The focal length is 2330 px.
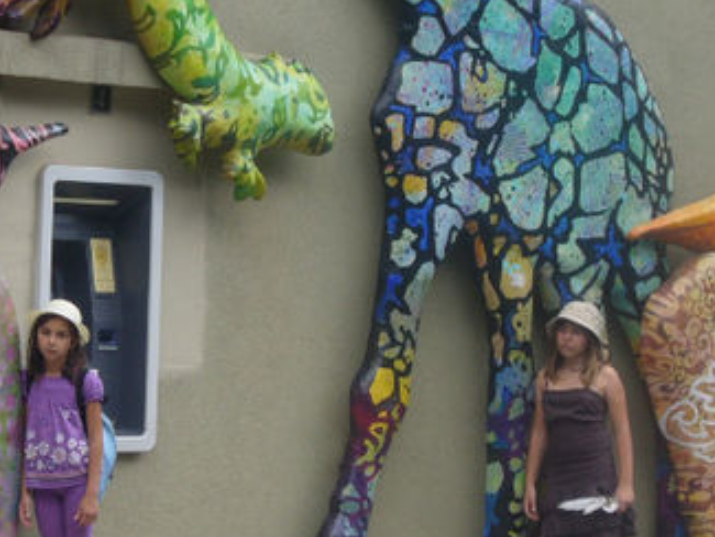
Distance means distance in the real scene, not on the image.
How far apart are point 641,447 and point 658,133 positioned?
1.63 meters

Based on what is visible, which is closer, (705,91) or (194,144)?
(194,144)

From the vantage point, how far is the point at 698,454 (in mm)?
11877

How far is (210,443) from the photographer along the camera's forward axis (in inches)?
424

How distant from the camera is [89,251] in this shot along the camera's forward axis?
1061 centimetres

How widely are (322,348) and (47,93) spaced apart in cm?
187

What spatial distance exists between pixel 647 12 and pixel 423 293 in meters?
2.18

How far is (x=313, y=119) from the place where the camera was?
427 inches

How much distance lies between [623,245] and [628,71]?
87 centimetres

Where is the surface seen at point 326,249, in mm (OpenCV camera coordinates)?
(-148, -89, 11174)

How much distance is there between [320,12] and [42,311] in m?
2.24

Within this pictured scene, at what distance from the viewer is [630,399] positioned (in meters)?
12.1

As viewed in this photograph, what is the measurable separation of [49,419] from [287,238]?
1.75 meters

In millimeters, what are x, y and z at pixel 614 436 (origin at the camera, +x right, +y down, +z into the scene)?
(1263, 827, 11493)

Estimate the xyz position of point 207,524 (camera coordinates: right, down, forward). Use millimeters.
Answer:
(-692, 1186, 10742)

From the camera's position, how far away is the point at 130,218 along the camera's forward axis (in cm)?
1071

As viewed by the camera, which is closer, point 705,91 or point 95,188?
point 95,188

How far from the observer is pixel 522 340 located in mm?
11446

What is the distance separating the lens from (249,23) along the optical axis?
1094 cm

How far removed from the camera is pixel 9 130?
1004 cm
